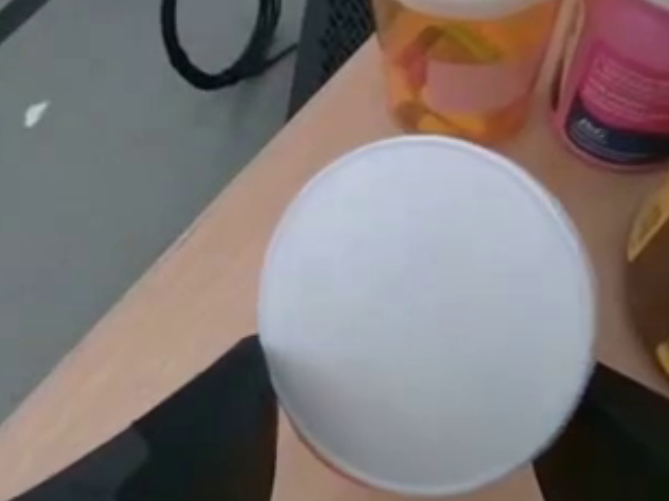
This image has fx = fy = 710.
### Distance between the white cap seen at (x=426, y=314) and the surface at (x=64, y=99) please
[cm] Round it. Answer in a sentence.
My estimate is 147 cm.

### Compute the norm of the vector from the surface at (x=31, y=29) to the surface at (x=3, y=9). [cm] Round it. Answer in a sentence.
My estimate is 9 cm.

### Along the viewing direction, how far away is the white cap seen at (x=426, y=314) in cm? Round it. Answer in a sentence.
It's roughly 9 cm from the lens.

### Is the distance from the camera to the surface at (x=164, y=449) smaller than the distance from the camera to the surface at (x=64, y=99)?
Yes.

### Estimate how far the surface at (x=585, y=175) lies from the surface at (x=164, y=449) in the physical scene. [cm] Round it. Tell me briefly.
approx 14 cm

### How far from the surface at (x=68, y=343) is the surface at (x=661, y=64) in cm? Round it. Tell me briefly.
Straight line: 124 cm.

